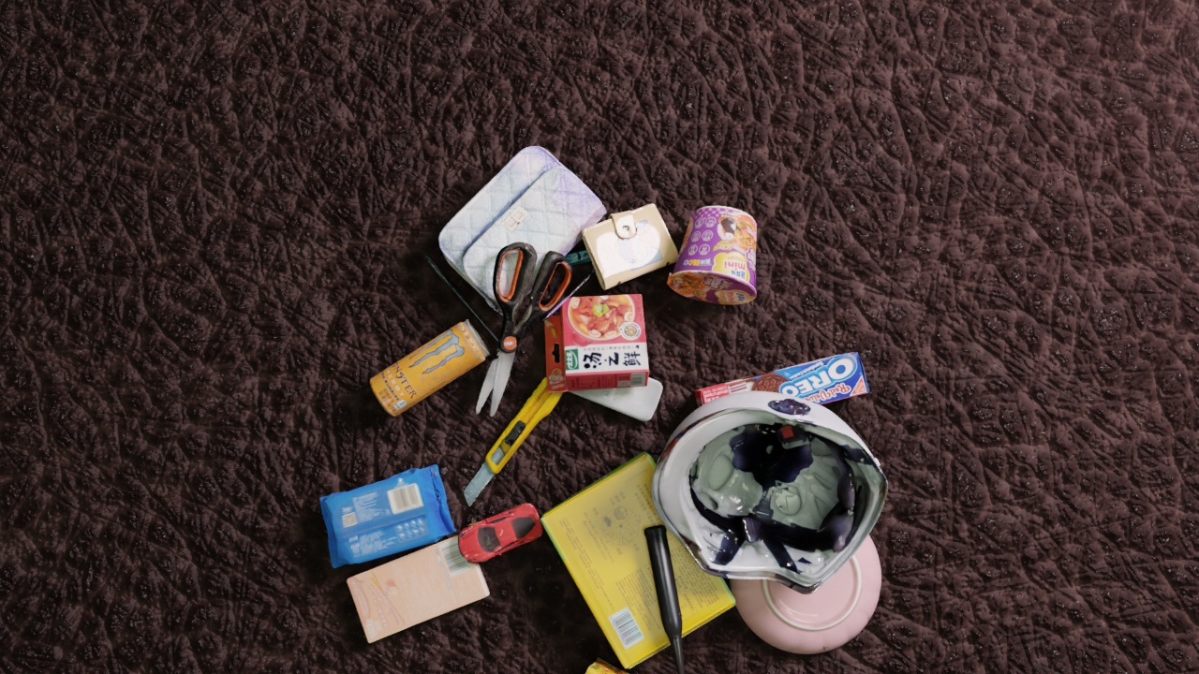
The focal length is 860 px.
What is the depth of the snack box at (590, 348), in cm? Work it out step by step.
Edges: (544, 342), (646, 342)
True size ~ 12.8 cm
Size in pixels = 646 - 544 = 102 px
Depth = focal length * true size / size in pixels = 860 * 12.8 / 102 = 107.9 cm
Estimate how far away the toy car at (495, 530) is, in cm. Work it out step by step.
Edges: (459, 550), (540, 517)
True size ~ 10.8 cm
Size in pixels = sqrt((540 - 459)**2 + (550 - 517)**2) = 87 px
Depth = focal length * true size / size in pixels = 860 * 10.8 / 87 = 106.8 cm
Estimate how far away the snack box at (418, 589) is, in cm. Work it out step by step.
Edges: (357, 611), (478, 564)
True size ~ 16.2 cm
Size in pixels = sqrt((478 - 357)**2 + (611 - 564)**2) = 130 px
Depth = focal length * true size / size in pixels = 860 * 16.2 / 130 = 107.2 cm
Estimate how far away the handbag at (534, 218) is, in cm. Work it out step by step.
Edges: (464, 279), (573, 172)
True size ~ 19.4 cm
Size in pixels = sqrt((573 - 464)**2 + (279 - 172)**2) = 153 px
Depth = focal length * true size / size in pixels = 860 * 19.4 / 153 = 109.0 cm
